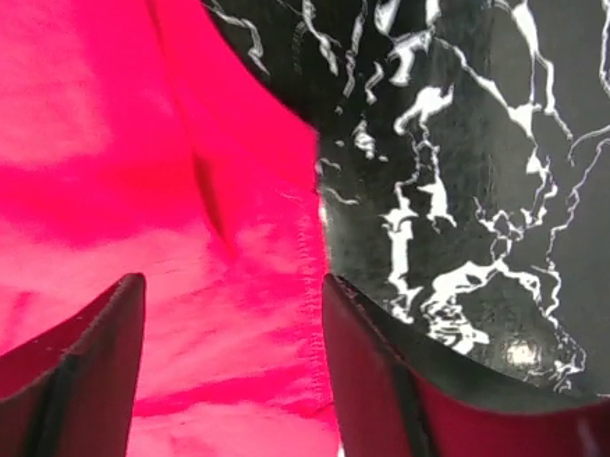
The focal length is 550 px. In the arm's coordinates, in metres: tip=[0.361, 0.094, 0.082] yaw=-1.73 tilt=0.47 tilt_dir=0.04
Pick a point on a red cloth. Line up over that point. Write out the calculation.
Red cloth: pixel (27, 123)
Where the gripper would land: (251, 192)
Offset right in the picture ≈ -0.085 m
Offset up in the picture ≈ 0.028 m
Picture right, in the arm's axes = (cos(yaw), sin(yaw)) = (cos(-1.73), sin(-1.73)) = (-0.159, -0.987)
Picture up, in the arm's axes = (-sin(yaw), cos(yaw)) = (0.987, -0.159)
Move = offset right * picture right + offset up * picture up = -0.085 * (-0.159, -0.987) + 0.028 * (0.987, -0.159) = (0.041, 0.079) m
New position = tip + move = (0.361, 0.094) + (0.041, 0.079) = (0.402, 0.173) m
Distance to move = sqrt(0.041^2 + 0.079^2) = 0.089 m
Lined up already (within 0.02 m)? 0.089 >= 0.02, so no
